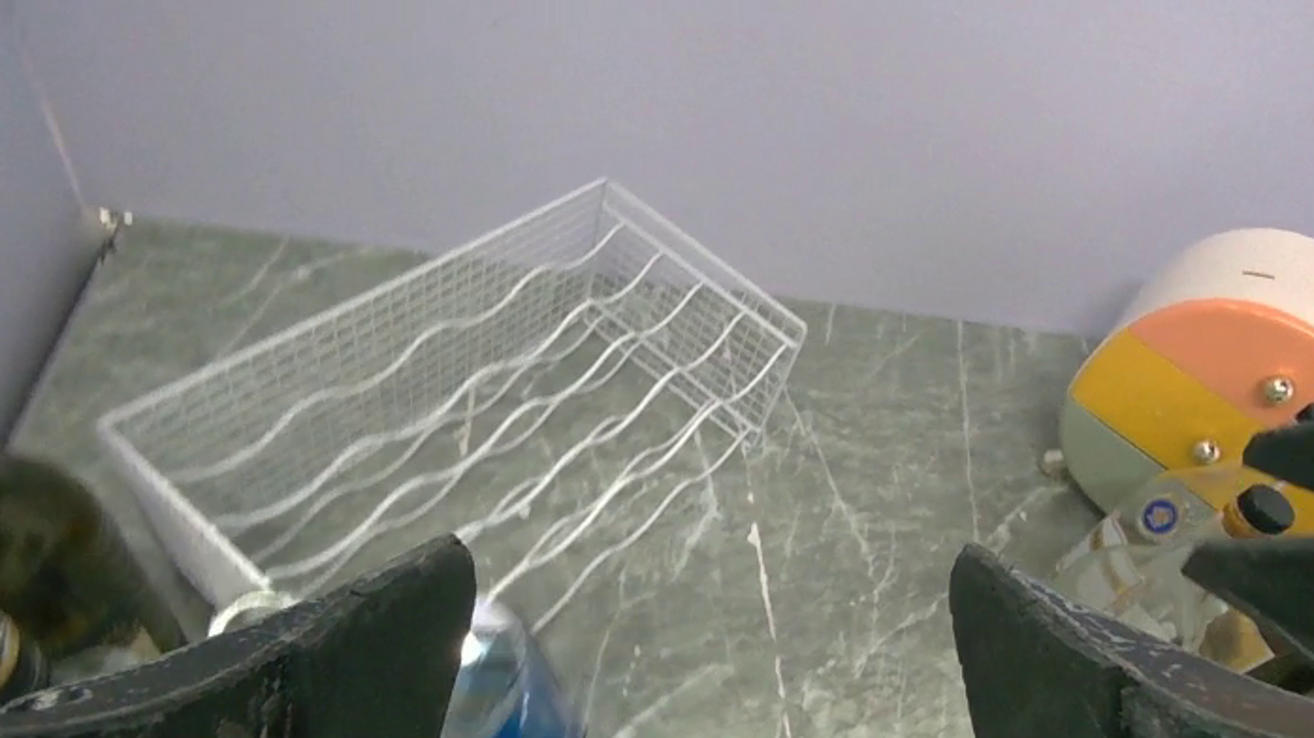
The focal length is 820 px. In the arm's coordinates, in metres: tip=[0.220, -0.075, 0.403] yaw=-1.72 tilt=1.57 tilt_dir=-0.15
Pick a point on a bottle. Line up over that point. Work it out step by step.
Bottle: pixel (40, 560)
Where the gripper would land: below the image
Error right in the image ≈ -0.220 m
Error up in the image ≈ 0.083 m
Image right, in the arm's axes = (cos(yaw), sin(yaw)) = (cos(-1.72), sin(-1.72)) = (-0.149, -0.989)
Image up, in the arm's axes = (-sin(yaw), cos(yaw)) = (0.989, -0.149)
Move = error right * image right + error up * image up = -0.220 * (-0.149, -0.989) + 0.083 * (0.989, -0.149) = (0.115, 0.205) m
Target = tip + move = (0.220, -0.075) + (0.115, 0.205) = (0.335, 0.130) m
Distance to move = sqrt(0.115^2 + 0.205^2) = 0.235 m
Lined up already (within 0.02 m)? 0.235 >= 0.02, so no
